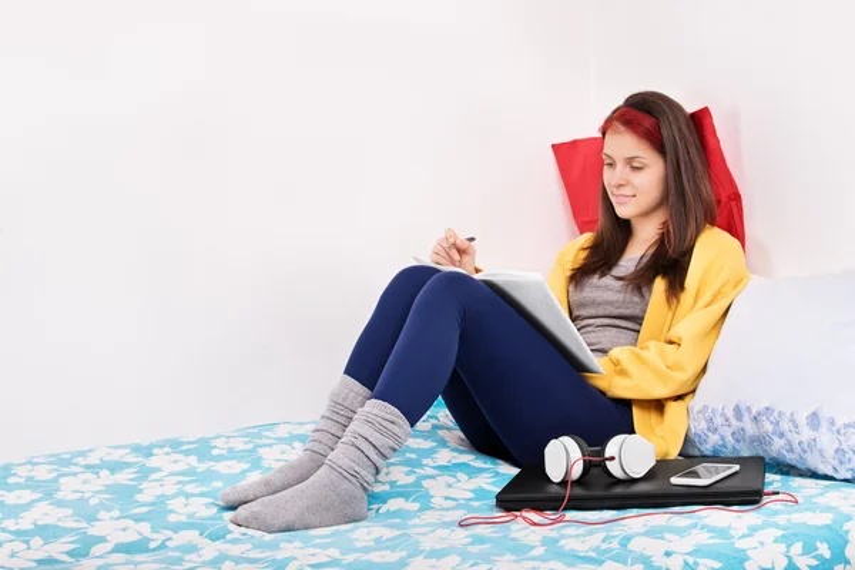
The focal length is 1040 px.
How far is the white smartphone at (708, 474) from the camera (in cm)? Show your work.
Opposite edges: (669, 480), (740, 466)
Physical size across the view ≈ 10.4 cm
Apparent size = √((740 − 669)² + (480 − 466)²) = 72 px
Depth = focal length × physical size ÷ apparent size = 1040 × 10.4 ÷ 72 = 150.2 cm
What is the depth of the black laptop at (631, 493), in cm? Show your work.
Opposite edges: (500, 489), (764, 479)
Physical size across the view ≈ 38.2 cm
Apparent size = √((764 − 500)² + (489 − 479)²) = 264 px
Depth = focal length × physical size ÷ apparent size = 1040 × 38.2 ÷ 264 = 150.5 cm
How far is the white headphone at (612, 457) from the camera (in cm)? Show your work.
Opposite edges: (543, 460), (656, 455)
Physical size across the view ≈ 16.7 cm
Apparent size = √((656 − 543)² + (460 − 455)²) = 113 px
Depth = focal length × physical size ÷ apparent size = 1040 × 16.7 ÷ 113 = 153.7 cm
